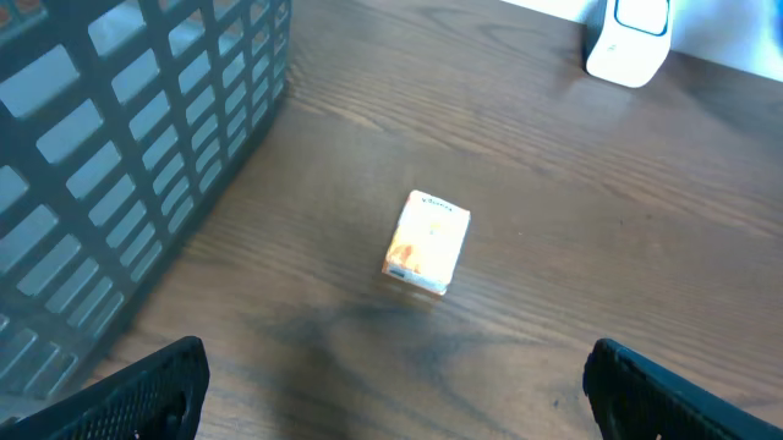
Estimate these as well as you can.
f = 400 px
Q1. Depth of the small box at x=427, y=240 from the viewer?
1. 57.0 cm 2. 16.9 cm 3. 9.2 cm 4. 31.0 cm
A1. 4

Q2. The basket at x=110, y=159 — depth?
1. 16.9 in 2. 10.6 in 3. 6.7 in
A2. 3

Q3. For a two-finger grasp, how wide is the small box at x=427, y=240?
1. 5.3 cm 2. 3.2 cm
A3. 1

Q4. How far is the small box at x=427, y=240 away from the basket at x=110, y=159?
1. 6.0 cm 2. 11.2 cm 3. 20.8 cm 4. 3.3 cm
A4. 3

